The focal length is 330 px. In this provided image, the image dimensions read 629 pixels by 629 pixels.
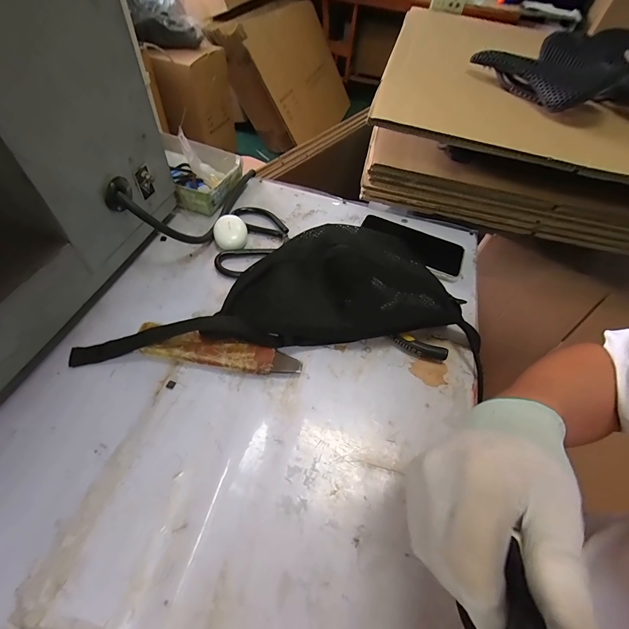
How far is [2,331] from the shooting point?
0.33 m

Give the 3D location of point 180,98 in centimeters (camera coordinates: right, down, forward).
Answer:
(-65.9, -106.1, 159.9)

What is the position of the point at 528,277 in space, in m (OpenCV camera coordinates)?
(0.552, -0.096, 0.841)

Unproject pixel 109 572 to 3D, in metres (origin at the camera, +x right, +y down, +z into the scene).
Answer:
(-0.162, 0.205, 0.258)

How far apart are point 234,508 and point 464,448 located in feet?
0.68

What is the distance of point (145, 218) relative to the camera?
1.283 ft

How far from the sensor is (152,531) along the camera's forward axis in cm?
27.6

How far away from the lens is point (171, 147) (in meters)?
0.58

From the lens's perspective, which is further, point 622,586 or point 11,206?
point 11,206

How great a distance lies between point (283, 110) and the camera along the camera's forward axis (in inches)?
81.00

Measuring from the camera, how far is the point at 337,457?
0.32m

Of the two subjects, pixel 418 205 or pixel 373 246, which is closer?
pixel 373 246

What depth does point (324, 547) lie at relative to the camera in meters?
0.28

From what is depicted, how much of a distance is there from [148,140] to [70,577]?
449 mm

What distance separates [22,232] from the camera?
1.106ft

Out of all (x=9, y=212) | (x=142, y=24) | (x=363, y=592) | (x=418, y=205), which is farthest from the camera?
(x=142, y=24)

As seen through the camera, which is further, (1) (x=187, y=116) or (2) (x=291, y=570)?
(1) (x=187, y=116)

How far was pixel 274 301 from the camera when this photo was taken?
384 mm

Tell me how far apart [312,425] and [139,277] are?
29.6 cm

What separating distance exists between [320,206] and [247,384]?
332 millimetres

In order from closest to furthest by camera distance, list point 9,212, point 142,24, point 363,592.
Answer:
point 363,592, point 9,212, point 142,24

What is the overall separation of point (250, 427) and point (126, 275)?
0.872 ft

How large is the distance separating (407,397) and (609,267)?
2.338ft
